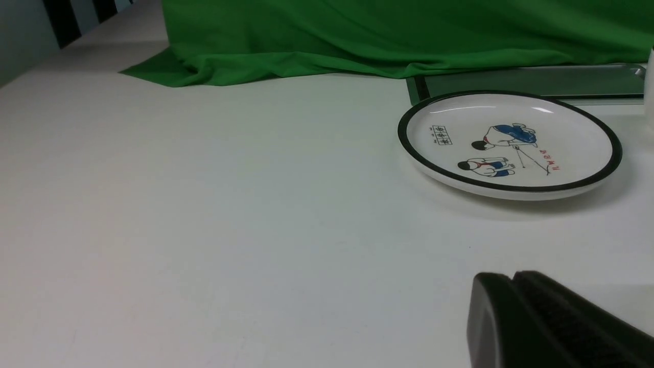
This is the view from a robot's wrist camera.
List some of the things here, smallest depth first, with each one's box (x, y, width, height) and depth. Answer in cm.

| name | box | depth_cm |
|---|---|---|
| white plate | [398, 91, 224, 109] | 43.3 |
| green tray | [406, 64, 240, 41] | 54.4 |
| green cloth | [123, 0, 531, 86] | 61.6 |

